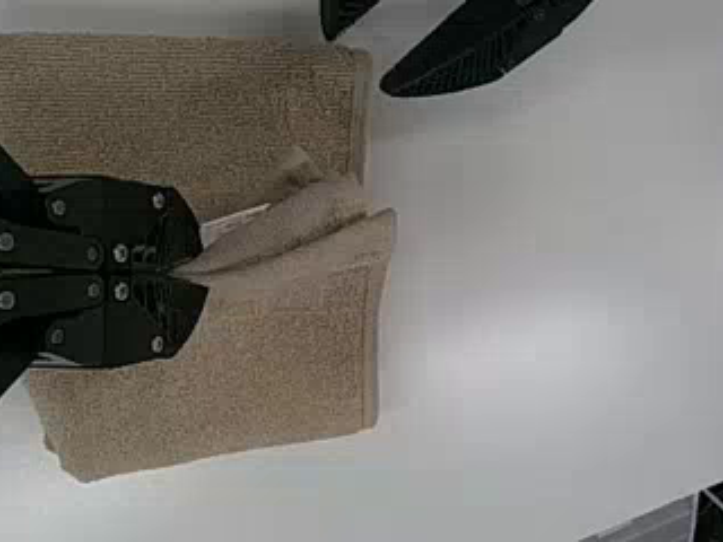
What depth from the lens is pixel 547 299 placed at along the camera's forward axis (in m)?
0.345

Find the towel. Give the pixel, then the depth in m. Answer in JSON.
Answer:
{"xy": [224, 396], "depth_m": 0.265}

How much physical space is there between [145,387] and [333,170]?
146 millimetres

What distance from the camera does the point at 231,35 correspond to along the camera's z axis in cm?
23.8

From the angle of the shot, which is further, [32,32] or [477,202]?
[477,202]

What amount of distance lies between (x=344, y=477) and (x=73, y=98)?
28.4 cm

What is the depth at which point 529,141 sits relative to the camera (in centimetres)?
30.1

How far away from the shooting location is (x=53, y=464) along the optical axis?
0.288m

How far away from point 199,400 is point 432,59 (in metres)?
0.206

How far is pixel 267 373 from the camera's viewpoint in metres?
0.269

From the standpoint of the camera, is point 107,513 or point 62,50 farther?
point 107,513

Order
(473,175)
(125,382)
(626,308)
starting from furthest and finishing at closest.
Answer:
(626,308), (473,175), (125,382)

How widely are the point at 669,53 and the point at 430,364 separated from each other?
0.836 ft

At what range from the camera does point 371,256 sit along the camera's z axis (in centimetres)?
25.4

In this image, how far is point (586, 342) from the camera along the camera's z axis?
1.211 feet

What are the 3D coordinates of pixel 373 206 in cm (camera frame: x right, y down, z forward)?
(0.7, -3.8, 28.8)

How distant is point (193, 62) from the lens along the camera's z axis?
221 mm

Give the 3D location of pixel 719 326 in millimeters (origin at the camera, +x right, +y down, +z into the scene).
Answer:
(303, 47, 405)
